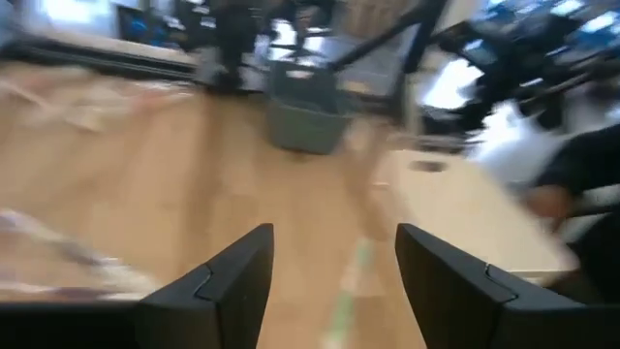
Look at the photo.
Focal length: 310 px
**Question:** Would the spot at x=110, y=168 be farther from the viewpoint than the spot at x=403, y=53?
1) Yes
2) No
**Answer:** 2) No

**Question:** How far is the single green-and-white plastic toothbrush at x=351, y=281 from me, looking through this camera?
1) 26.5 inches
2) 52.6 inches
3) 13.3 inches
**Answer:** 3) 13.3 inches

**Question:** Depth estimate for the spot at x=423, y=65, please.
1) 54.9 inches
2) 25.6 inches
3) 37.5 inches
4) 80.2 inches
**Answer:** 2) 25.6 inches

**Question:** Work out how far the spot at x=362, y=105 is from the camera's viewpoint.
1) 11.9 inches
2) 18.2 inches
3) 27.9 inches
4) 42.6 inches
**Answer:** 3) 27.9 inches

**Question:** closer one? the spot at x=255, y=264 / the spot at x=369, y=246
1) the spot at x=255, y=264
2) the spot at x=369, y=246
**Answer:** 1) the spot at x=255, y=264

